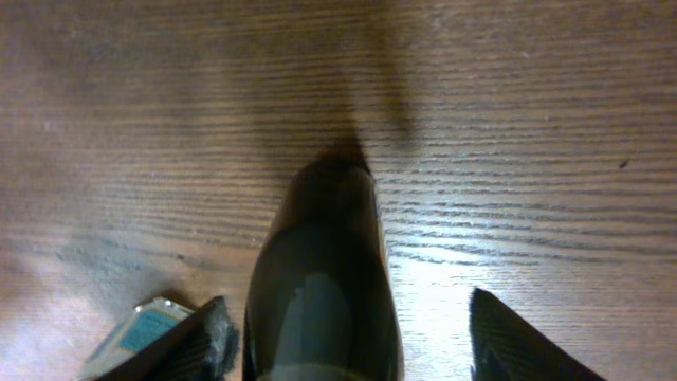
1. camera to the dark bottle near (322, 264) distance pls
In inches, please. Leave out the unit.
2.6
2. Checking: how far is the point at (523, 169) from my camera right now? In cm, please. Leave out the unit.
12.5
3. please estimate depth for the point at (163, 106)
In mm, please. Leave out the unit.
123
